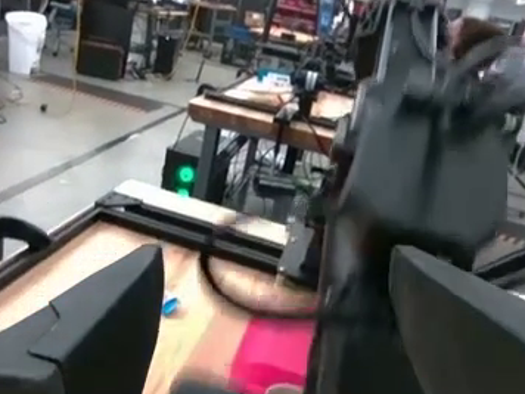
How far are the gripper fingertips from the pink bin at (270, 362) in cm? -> approx. 44.7 centimeters
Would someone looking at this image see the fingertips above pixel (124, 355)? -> yes
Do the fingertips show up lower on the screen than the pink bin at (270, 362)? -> no
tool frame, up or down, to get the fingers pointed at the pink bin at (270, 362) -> down
